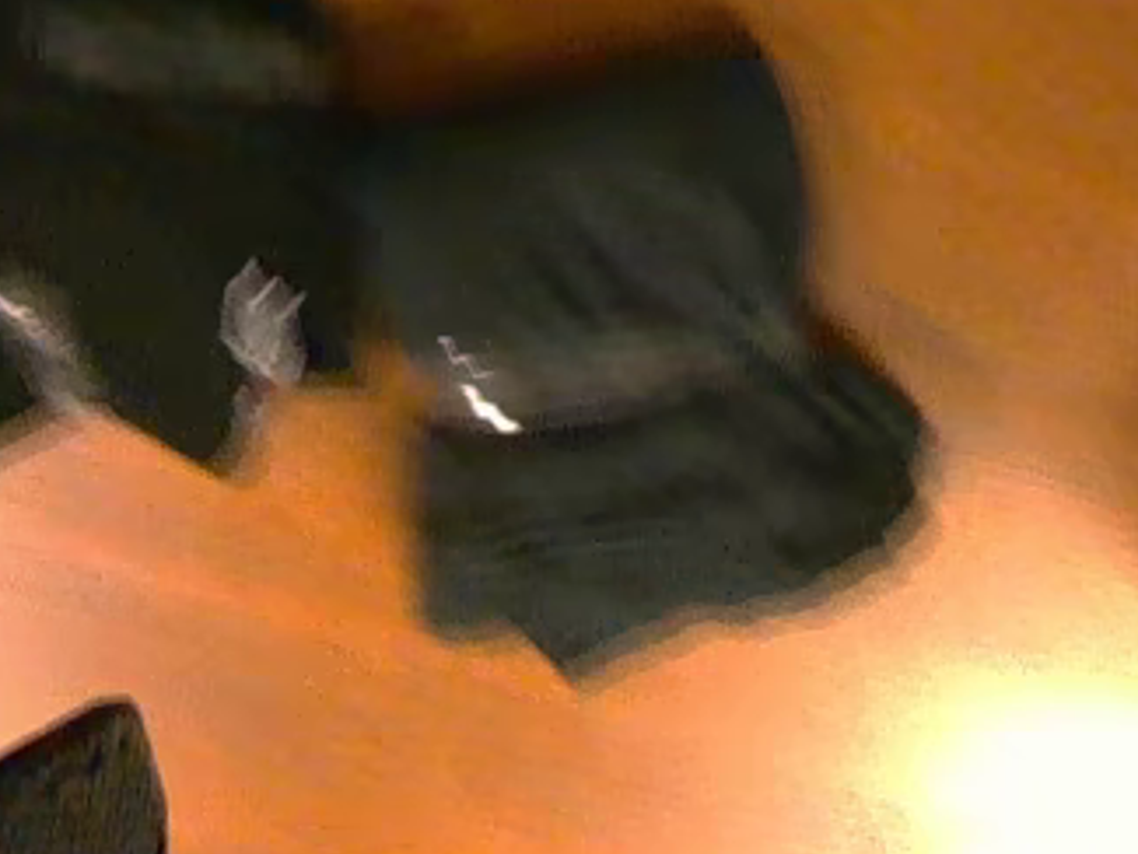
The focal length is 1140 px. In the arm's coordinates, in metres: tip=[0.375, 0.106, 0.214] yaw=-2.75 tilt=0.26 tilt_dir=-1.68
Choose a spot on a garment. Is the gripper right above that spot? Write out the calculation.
Garment: pixel (667, 453)
Spot straight below the gripper: (623, 311)
Offset right in the image ≈ 0.011 m
Offset up in the image ≈ -0.037 m
Image right, in the arm's axes = (cos(yaw), sin(yaw)) = (cos(-2.75), sin(-2.75)) = (-0.924, -0.382)
Image up, in the arm's axes = (-sin(yaw), cos(yaw)) = (0.382, -0.924)
Move = offset right × image right + offset up × image up = 0.011 × (-0.924, -0.382) + (-0.037) × (0.382, -0.924) = (-0.024, 0.030) m
New position = tip + move = (0.375, 0.106) + (-0.024, 0.030) = (0.351, 0.136) m
Length of the move = √((-0.024)² + 0.030²) = 0.038 m
Lined up (within 0.02 m)? 0.038 ≥ 0.02, so no
